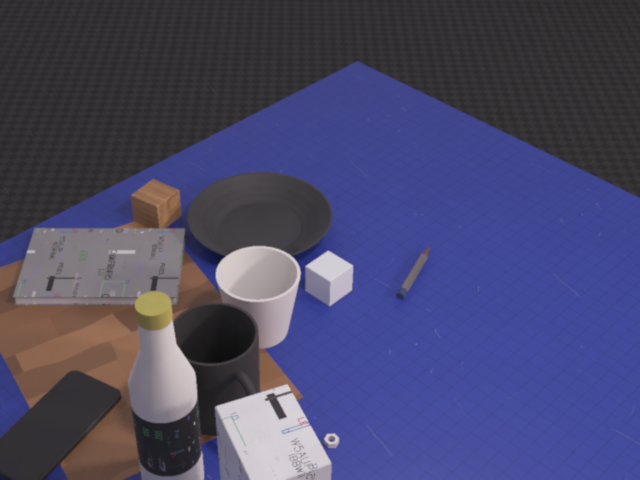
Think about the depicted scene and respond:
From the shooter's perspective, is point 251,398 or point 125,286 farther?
point 125,286

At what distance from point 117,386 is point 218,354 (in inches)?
4.46

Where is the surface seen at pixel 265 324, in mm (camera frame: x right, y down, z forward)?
(-59, 91, 1109)

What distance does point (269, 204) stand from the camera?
1341 mm

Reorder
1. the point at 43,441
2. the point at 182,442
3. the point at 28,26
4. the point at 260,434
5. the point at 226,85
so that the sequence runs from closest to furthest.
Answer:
1. the point at 260,434
2. the point at 182,442
3. the point at 43,441
4. the point at 226,85
5. the point at 28,26

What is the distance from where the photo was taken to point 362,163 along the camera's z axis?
1.425 m

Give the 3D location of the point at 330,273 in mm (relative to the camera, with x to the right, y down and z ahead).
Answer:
(12, 39, 1183)

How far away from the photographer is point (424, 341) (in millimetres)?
1155

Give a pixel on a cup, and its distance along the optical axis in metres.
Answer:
[260, 283], 1.169 metres

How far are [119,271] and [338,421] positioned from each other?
337 mm

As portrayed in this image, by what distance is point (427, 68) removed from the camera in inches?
125.09

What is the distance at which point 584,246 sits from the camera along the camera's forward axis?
4.237ft

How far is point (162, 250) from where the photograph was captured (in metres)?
1.251

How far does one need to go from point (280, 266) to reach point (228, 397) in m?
0.192

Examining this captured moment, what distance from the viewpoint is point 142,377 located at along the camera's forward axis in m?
0.887

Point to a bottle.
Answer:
[164, 397]

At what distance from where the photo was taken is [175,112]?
9.697 ft

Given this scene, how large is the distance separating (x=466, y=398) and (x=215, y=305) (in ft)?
0.934
